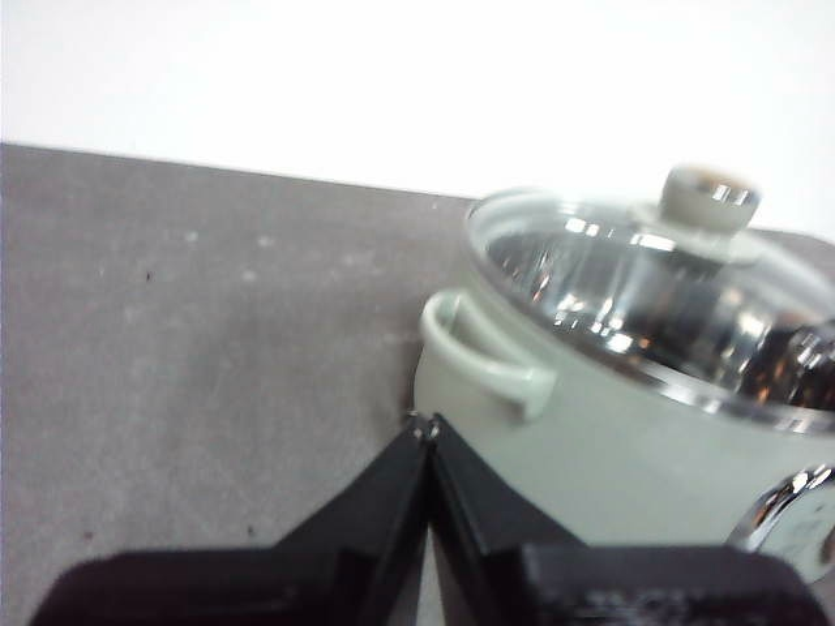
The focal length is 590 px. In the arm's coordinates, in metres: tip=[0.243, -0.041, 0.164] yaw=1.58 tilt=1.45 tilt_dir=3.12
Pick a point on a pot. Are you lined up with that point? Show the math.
Pot: at (626, 458)
Where the gripper would land if lowered straight down: below the image
Error right in the image ≈ 0.096 m
Error up in the image ≈ 0.080 m
Image right, in the arm's axes = (cos(yaw), sin(yaw)) = (cos(1.58), sin(1.58)) = (-0.009, 1.000)
Image up, in the arm's axes = (-sin(yaw), cos(yaw)) = (-1.000, -0.009)
Move = error right * image right + error up * image up = 0.096 * (-0.009, 1.000) + 0.080 * (-1.000, -0.009) = (-0.081, 0.095) m
New position = tip + move = (0.243, -0.041) + (-0.081, 0.095) = (0.162, 0.054) m
Distance to move = sqrt((-0.081)^2 + 0.095^2) = 0.125 m
Lined up (within 0.02 m)? 0.125 >= 0.02, so no
